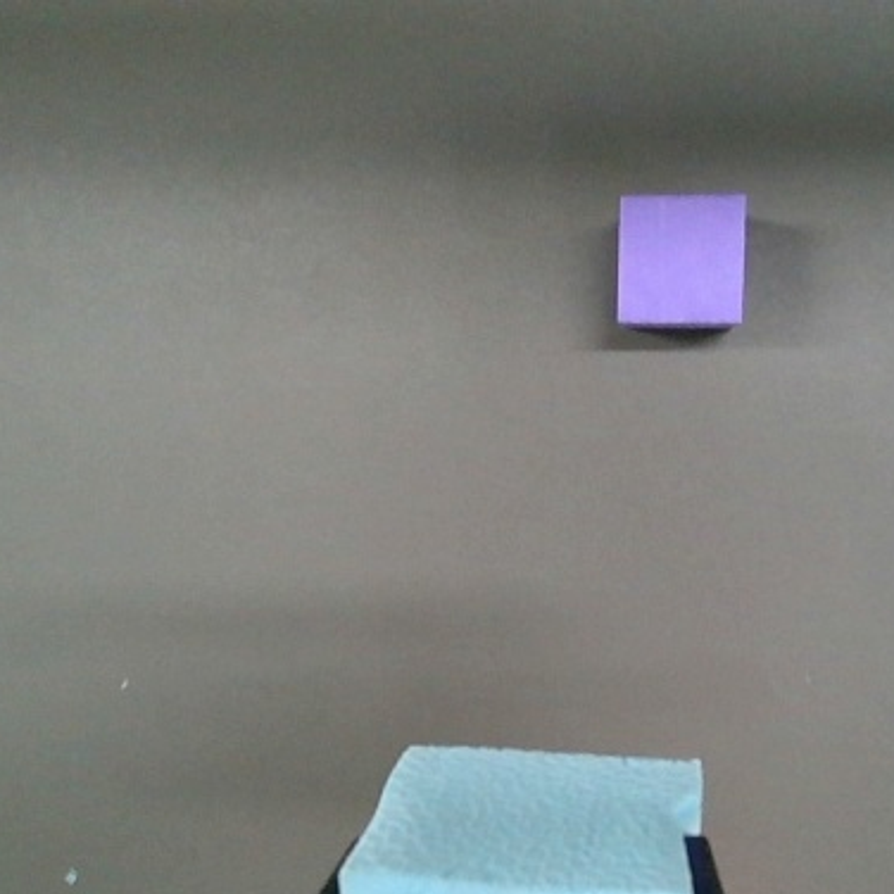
For grasp planning: is the width of the purple block near [676, 238] less than 10 centimetres?
A. Yes
B. No
A

Which horizontal direction must the purple block near [676, 238] itself travel to be centred in the picture?
A. right
B. left
B

